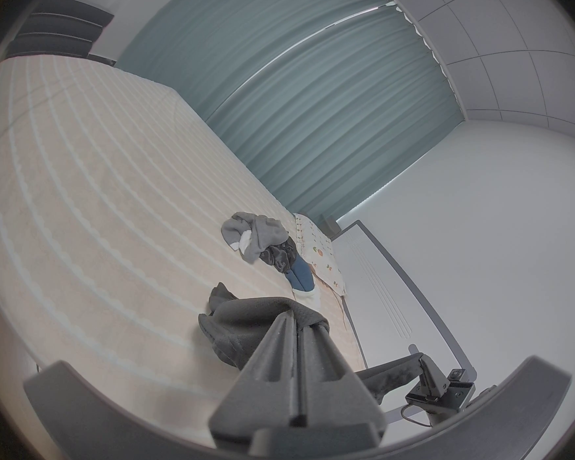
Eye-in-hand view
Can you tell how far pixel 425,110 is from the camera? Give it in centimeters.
approximately 127.4 centimeters

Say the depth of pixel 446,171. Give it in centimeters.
approximately 110.8 centimeters

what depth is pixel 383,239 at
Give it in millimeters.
approximately 1204 millimeters

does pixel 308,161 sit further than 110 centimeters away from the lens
yep

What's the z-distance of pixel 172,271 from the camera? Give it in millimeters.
approximately 319 millimeters

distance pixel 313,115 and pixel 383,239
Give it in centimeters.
approximately 127.0 centimeters

